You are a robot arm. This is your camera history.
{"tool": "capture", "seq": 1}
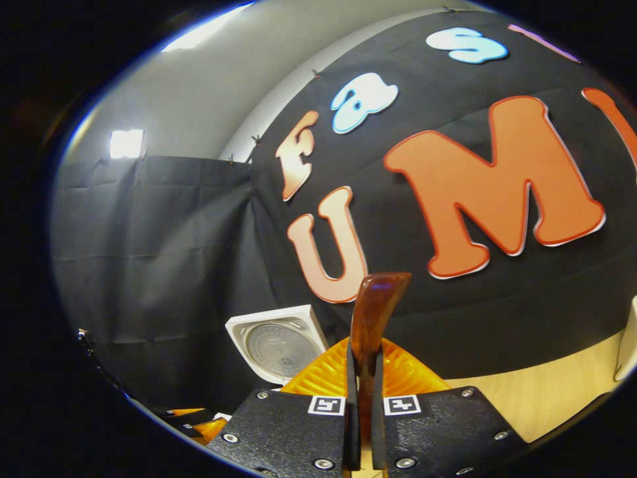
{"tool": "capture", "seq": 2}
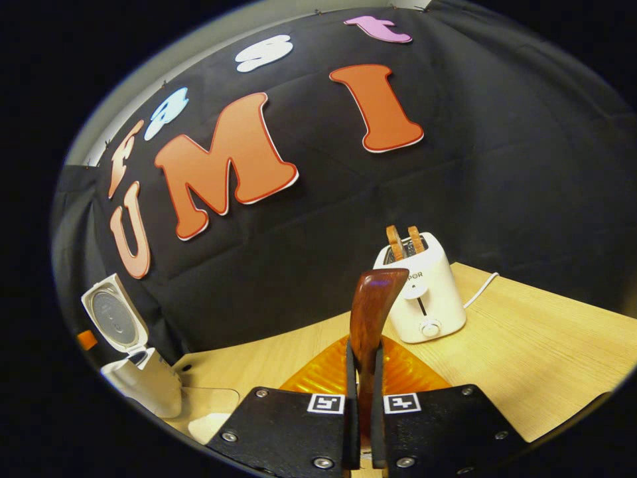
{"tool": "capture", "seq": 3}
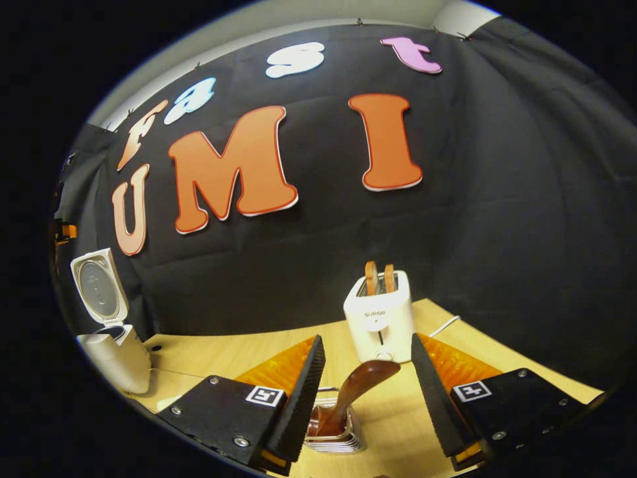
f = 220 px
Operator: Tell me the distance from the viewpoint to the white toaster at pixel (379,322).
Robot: 310 millimetres
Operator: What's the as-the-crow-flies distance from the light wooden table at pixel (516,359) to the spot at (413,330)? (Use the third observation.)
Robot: 220 millimetres
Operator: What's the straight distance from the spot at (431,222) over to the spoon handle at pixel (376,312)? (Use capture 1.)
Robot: 307 millimetres
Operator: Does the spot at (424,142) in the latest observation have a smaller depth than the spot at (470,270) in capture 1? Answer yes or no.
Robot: no
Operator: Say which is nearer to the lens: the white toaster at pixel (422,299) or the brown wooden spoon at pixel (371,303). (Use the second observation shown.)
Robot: the brown wooden spoon
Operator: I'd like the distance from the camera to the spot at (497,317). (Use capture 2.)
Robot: 239 millimetres
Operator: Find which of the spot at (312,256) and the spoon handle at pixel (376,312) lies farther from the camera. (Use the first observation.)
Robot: the spot at (312,256)
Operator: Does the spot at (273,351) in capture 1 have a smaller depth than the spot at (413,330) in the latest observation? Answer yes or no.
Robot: no
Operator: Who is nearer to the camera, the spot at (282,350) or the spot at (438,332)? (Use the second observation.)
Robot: the spot at (438,332)
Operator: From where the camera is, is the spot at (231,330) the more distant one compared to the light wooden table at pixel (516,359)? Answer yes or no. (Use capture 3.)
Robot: yes
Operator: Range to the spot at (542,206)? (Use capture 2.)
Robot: 286 millimetres
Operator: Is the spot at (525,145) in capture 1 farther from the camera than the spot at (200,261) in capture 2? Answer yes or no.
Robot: no
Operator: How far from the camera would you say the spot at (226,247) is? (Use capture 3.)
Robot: 506 millimetres
